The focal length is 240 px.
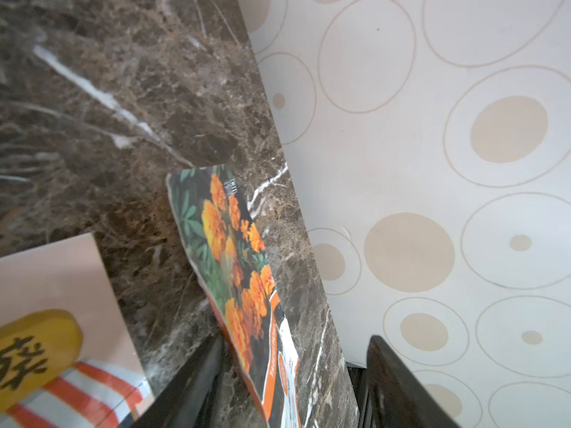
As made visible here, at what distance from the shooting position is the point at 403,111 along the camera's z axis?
0.854 feet

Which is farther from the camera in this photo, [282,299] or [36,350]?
[282,299]

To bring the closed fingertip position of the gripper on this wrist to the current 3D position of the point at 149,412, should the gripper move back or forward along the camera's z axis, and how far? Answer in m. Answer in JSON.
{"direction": "back", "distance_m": 0.034}

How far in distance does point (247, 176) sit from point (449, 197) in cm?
22.5

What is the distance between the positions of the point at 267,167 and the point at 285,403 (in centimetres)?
17.2

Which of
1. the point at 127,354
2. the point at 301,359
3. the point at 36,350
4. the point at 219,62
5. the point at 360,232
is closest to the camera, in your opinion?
the point at 36,350

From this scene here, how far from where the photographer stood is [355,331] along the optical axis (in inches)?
14.79

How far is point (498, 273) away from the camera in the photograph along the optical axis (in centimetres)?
26.4

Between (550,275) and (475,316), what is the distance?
87mm

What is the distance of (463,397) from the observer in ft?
1.07

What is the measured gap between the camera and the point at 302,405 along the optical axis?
0.21m

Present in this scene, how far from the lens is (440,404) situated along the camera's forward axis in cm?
34.6

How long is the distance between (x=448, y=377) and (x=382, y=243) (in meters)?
0.20

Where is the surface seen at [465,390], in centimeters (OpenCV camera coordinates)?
(24.9, 22.8, 32.3)

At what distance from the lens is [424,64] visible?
0.24 m

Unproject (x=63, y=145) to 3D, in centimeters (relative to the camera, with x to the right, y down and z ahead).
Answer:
(-9.2, -2.7, 10.2)

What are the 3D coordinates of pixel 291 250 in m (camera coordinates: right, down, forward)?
(0.006, 0.035, 0.240)

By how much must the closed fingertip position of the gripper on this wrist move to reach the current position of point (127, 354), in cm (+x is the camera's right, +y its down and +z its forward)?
(-7.1, 0.7, 1.1)

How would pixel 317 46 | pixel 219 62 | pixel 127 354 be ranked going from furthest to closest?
pixel 317 46 > pixel 219 62 > pixel 127 354

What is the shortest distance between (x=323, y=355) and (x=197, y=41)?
29.4 cm

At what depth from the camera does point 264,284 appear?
175mm

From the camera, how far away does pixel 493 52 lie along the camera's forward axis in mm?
215

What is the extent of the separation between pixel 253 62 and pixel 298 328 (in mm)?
246

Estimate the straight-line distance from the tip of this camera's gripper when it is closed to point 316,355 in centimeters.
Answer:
17.7

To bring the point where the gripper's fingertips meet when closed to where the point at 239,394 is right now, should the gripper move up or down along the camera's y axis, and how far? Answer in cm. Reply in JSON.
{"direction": "down", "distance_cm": 5.9}

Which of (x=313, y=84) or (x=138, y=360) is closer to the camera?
(x=138, y=360)

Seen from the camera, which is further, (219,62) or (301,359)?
(301,359)
